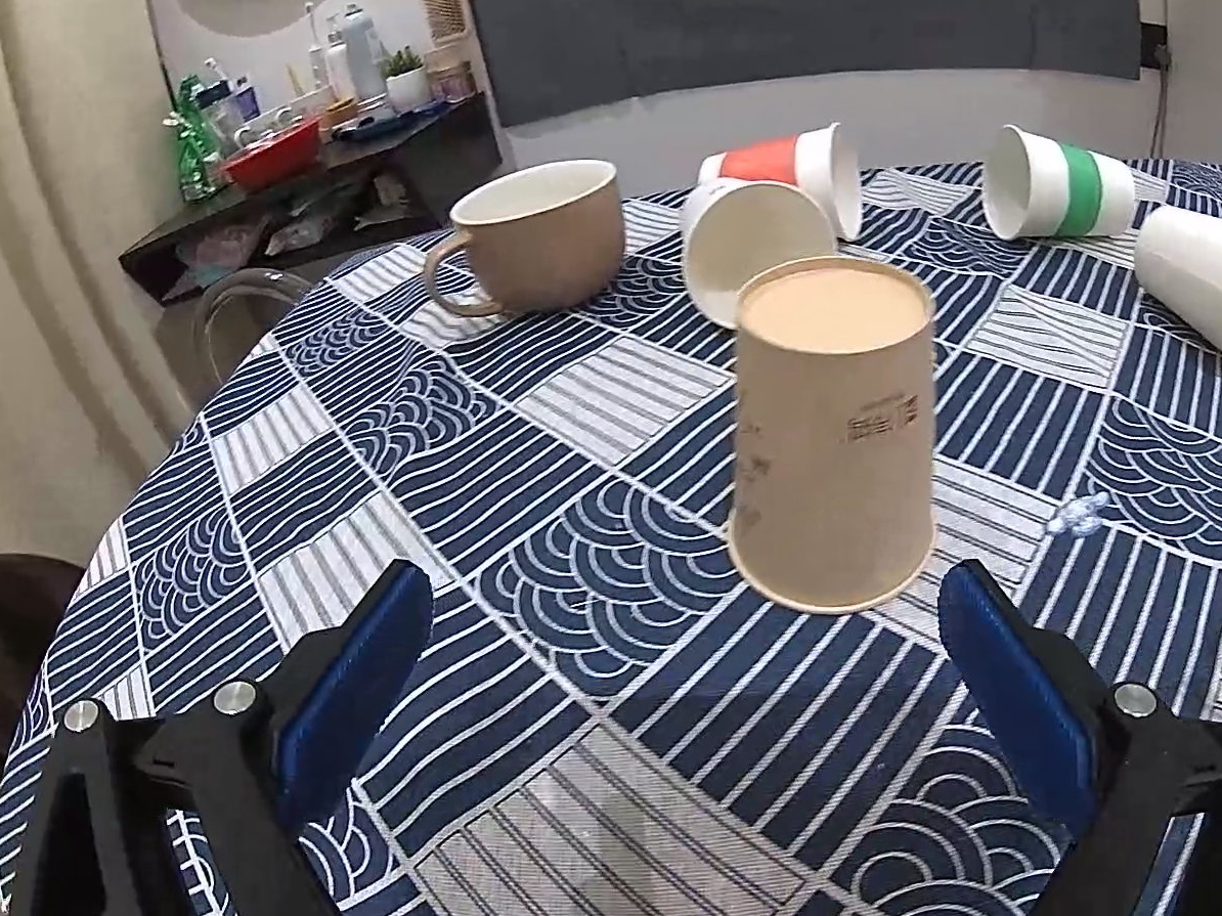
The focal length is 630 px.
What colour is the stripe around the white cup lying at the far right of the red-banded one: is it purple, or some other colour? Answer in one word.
Green

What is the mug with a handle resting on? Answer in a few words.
on the patterned tablecloth

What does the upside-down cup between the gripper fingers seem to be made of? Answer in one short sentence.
It seems to be made of paper.

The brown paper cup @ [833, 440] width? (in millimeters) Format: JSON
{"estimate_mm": 54}

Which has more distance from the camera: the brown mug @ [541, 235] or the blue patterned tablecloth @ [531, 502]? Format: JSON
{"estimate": "brown mug"}

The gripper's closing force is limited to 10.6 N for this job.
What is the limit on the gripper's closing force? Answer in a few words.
10.6 N

